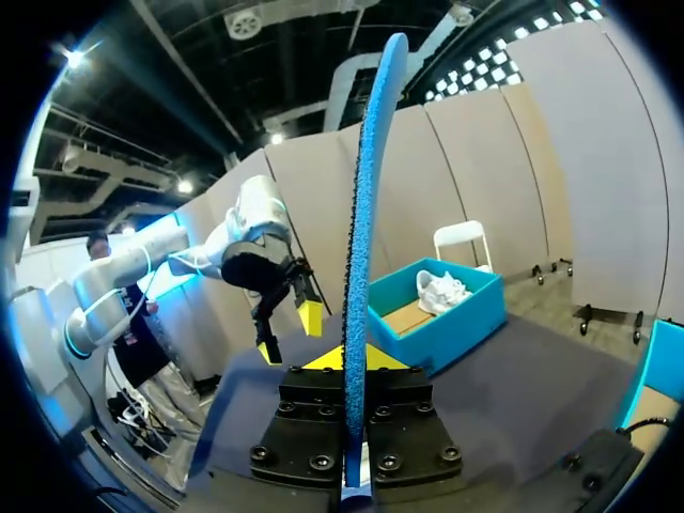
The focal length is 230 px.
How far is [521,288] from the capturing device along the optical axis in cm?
174.5

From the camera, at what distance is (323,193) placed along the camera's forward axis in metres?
1.71

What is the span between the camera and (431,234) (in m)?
1.91

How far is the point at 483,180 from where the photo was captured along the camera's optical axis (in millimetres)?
1675

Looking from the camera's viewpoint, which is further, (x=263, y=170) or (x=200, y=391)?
(x=200, y=391)

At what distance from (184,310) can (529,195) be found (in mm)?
3453

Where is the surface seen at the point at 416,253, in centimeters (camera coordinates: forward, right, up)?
(196.7, 52.7, 8.0)

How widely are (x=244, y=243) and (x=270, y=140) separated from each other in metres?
5.69

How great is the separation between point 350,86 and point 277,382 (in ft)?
17.45

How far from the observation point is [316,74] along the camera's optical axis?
3357 millimetres

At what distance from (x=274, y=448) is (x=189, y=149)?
5.95m

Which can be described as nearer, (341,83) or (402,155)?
(402,155)

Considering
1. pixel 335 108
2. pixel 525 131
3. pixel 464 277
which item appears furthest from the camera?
pixel 335 108

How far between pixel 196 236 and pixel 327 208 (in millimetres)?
1275

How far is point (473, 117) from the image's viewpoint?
149.3 cm

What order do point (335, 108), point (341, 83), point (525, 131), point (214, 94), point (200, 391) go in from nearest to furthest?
point (525, 131) → point (200, 391) → point (214, 94) → point (341, 83) → point (335, 108)

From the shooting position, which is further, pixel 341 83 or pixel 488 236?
pixel 341 83

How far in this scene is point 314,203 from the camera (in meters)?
1.68

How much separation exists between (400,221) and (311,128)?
435.2cm

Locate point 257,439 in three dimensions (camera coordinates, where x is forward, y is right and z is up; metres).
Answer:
(0.383, -0.246, -0.434)

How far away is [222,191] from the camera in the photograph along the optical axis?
5.385 feet

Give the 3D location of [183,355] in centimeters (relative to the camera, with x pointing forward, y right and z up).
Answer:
(176.9, -191.2, -101.8)

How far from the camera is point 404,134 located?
1695 millimetres
